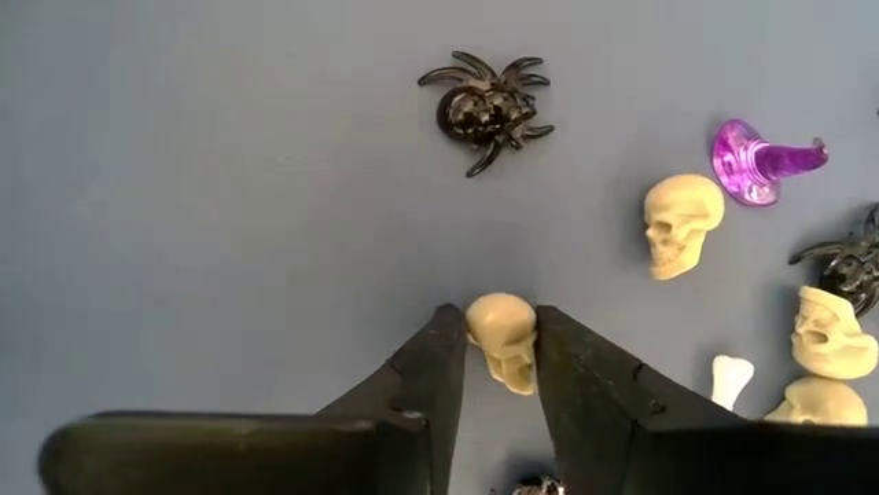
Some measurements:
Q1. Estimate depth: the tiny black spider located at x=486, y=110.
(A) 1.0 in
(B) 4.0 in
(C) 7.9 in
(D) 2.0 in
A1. B

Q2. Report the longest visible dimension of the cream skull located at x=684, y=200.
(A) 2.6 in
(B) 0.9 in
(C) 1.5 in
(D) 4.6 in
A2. B

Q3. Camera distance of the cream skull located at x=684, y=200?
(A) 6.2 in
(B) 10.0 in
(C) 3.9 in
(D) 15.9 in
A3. C

